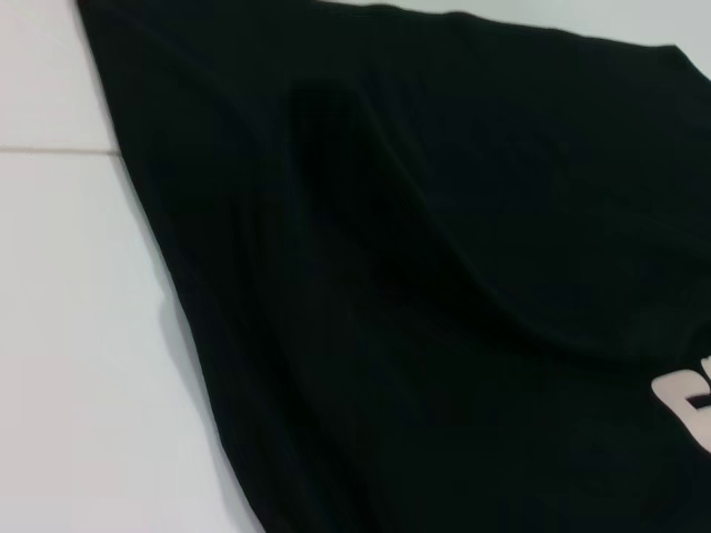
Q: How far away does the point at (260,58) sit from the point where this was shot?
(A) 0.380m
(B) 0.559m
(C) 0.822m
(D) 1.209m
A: (A) 0.380m
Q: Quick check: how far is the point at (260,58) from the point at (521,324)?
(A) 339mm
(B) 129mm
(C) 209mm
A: (C) 209mm
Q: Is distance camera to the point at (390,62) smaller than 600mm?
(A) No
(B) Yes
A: (B) Yes
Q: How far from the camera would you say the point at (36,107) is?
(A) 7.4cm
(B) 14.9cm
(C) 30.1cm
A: (C) 30.1cm
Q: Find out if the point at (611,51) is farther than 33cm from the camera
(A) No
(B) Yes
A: (B) Yes
